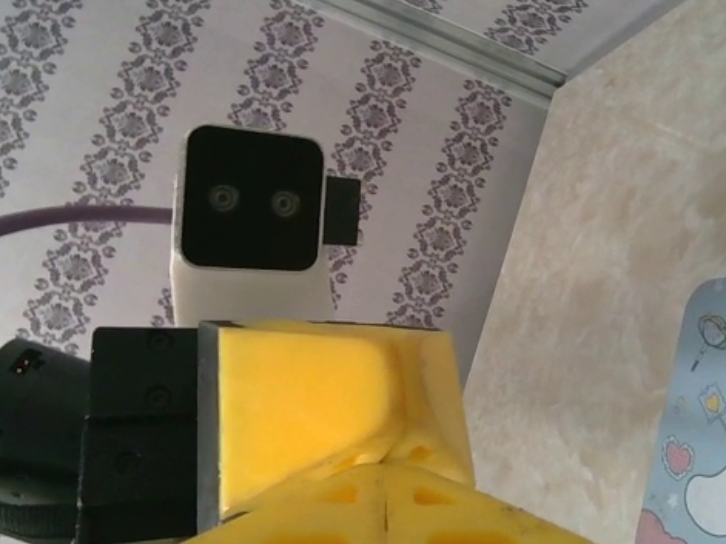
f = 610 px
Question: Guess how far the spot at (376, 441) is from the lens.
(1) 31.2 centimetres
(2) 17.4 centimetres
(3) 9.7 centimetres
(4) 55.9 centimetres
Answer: 3

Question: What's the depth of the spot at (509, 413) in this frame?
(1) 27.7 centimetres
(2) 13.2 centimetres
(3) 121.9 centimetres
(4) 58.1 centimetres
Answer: 4

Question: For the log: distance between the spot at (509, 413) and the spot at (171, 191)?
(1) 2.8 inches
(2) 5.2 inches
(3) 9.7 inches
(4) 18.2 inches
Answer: 4

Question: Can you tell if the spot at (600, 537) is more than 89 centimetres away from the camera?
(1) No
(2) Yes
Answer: 1

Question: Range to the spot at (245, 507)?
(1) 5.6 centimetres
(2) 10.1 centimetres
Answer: 2

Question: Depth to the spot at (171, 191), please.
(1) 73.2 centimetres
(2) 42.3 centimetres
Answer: 1

